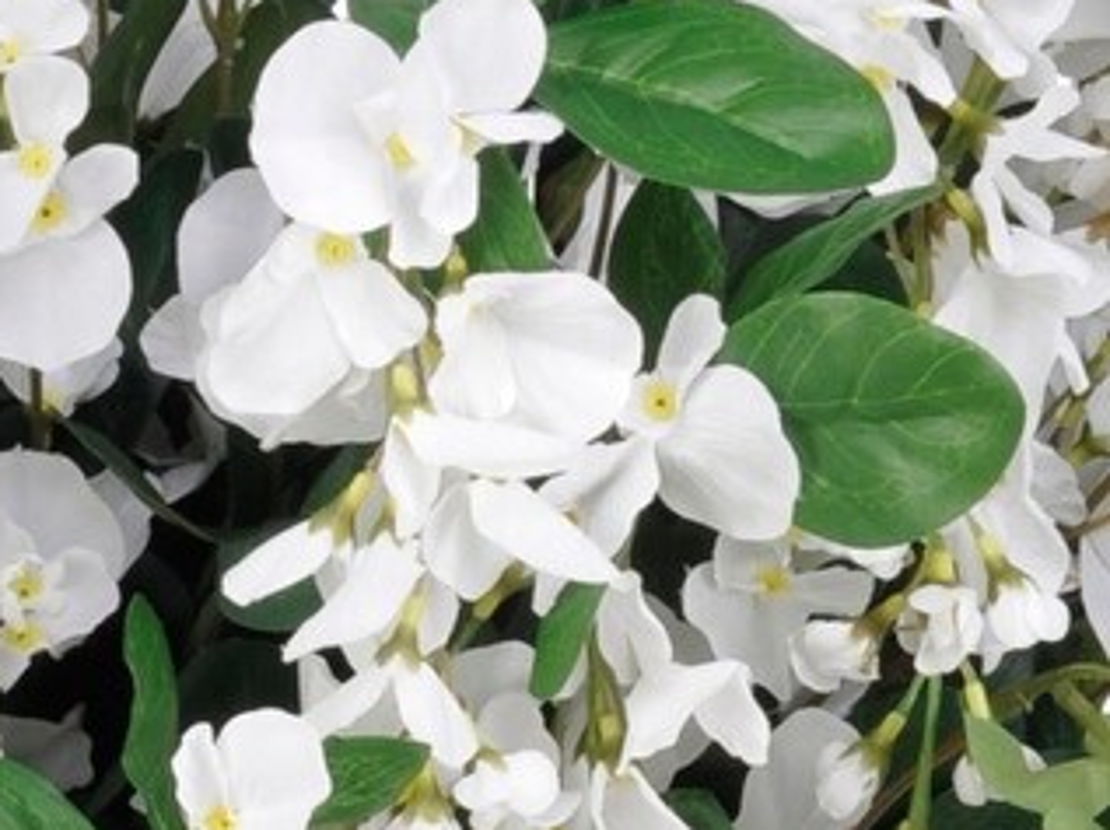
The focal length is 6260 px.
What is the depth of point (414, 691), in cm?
88.7
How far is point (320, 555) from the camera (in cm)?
88.7
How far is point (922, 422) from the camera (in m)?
0.90
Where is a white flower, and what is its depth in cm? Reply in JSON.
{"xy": [400, 117], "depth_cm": 87.2}
